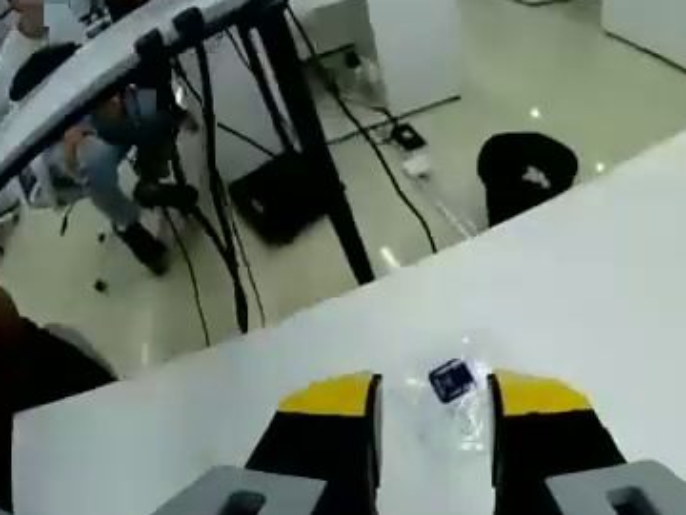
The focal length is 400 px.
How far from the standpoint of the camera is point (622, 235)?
227mm

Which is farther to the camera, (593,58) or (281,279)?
(593,58)

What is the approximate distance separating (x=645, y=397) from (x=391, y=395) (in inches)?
5.44

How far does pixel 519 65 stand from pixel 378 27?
3.136ft

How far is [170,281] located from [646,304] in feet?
5.012

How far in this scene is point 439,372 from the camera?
0.212 meters

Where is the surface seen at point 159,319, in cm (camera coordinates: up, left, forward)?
(-24.0, 67.7, 135.5)

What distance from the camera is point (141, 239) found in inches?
55.17

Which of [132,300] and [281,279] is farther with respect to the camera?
[132,300]

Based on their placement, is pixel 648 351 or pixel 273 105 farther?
pixel 273 105

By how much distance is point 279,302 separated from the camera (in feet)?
4.201

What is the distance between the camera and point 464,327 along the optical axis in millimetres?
226

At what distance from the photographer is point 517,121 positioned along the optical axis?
1558 millimetres

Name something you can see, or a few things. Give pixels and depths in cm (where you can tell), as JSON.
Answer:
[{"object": "tripod", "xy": [269, 37], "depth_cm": 38.8}, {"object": "small clear packet", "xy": [452, 391]}]

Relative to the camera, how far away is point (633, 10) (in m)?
1.579

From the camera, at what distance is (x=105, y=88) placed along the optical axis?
0.187 m

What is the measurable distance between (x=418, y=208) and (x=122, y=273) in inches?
49.88

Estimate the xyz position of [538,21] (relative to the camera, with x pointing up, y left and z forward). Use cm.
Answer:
(166.9, -133.3, 225.7)
